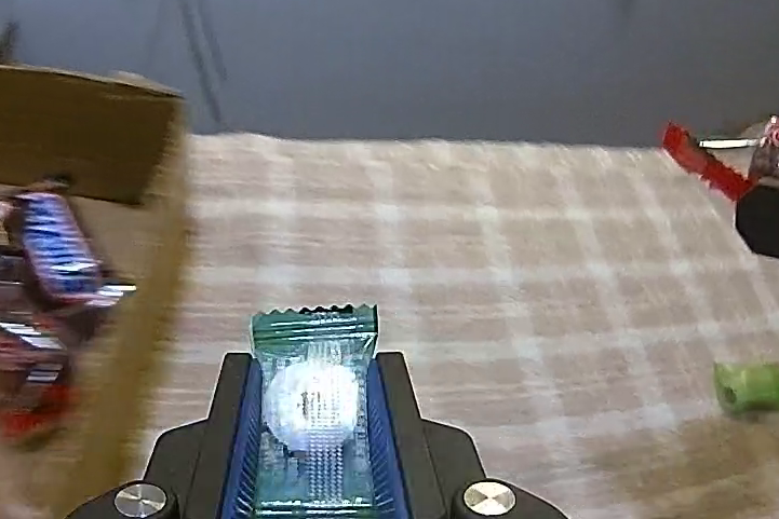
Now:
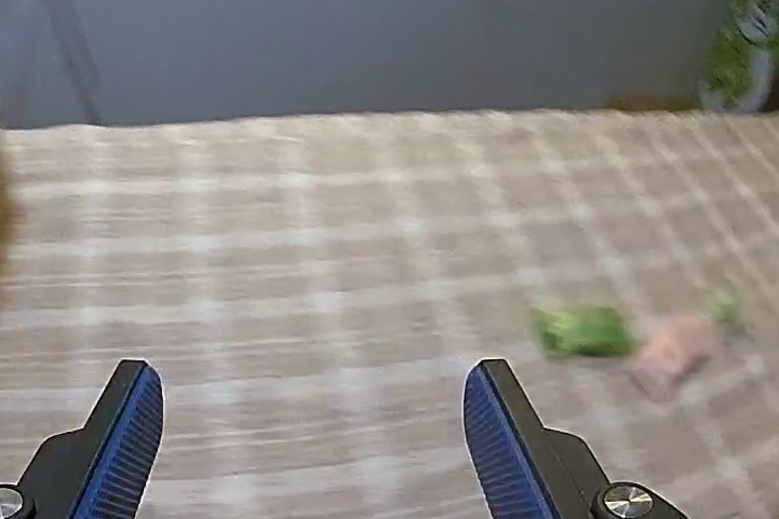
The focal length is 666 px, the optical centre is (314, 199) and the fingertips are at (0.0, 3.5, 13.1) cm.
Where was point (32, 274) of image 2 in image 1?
[217, 301]
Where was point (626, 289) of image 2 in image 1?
out of view
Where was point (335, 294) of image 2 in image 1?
[532, 338]
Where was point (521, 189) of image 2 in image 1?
[693, 235]
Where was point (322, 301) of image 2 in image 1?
[520, 346]
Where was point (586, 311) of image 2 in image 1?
[757, 366]
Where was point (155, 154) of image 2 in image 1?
[340, 175]
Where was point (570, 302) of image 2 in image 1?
[743, 356]
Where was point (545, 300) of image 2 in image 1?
[722, 353]
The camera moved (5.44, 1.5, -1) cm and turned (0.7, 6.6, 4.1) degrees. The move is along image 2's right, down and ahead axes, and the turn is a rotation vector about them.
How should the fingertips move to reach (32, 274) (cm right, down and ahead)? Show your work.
Match in image 1: (217, 301)
Lens distortion: too large to triangulate
Depth by eye ≈ 26.0 cm
Right of the camera ≈ -11.8 cm
Down from the camera ≈ 3.1 cm
Offset = (right, down, depth) − fingertips = (-11.8, 3.1, 26.0) − (0.0, 3.5, 13.1) = (-11.8, -0.4, 12.9) cm
Between the fingers? no
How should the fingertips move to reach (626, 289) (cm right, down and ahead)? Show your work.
Match in image 1: out of view, so can't triangulate
Depth by eye ≈ 29.0 cm
Right of the camera ≈ 14.8 cm
Down from the camera ≈ 4.3 cm
Offset = (right, down, depth) − fingertips = (14.8, 4.3, 29.0) − (0.0, 3.5, 13.1) = (14.8, 0.8, 15.9) cm
Between the fingers? no
